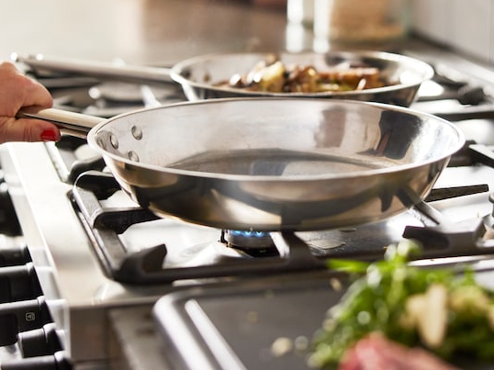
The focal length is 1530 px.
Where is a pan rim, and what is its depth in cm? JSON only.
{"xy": [288, 178], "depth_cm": 113.4}
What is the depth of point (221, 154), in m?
1.31
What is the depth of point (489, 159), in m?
1.36
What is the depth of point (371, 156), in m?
1.30
